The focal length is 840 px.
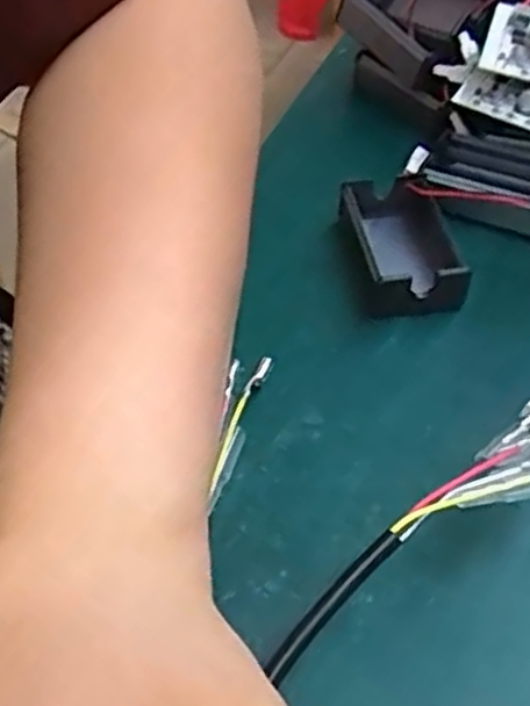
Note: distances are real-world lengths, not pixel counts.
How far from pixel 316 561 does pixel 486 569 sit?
0.043 meters

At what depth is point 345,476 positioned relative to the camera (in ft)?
0.747

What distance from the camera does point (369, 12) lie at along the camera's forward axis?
33.6 centimetres

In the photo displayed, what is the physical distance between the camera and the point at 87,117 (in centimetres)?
22.7

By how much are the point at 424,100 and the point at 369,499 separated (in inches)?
7.05

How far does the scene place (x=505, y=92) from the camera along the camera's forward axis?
0.286m

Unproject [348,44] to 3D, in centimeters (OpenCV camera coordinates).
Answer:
(3.4, -12.8, 35.6)

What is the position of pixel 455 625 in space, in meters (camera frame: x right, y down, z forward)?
(0.046, 0.066, 0.202)

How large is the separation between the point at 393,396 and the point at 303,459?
34mm

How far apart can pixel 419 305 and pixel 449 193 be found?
0.145 ft

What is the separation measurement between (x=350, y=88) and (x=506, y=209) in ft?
0.350

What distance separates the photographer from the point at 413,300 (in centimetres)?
26.5

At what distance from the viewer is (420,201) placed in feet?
0.942

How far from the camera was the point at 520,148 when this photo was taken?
0.294 metres

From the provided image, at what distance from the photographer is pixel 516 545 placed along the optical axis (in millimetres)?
214

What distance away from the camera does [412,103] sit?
13.28 inches

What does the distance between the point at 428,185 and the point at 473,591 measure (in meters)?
0.145

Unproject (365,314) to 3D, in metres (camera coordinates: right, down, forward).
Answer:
(0.032, -0.012, 0.272)
